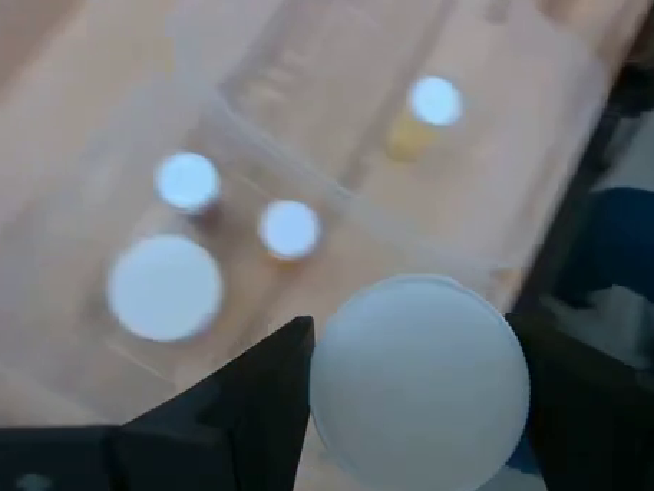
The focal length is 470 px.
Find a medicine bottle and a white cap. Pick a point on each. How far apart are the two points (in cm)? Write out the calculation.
Medicine bottle: at (420, 386), depth ≈ 8.9 cm
White cap: at (330, 401), depth ≈ 9.0 cm
Offset in the image plane ≈ 1.8 cm
Depth offset = 9.0 − 8.9 = 0.1 cm
Straight-line distance = √(offset in the image plane² + depth offset²) = √(1.8² + 0.1²) = 1.8 cm
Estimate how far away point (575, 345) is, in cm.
8.5
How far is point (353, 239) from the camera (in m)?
0.293
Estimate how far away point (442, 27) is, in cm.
32.5
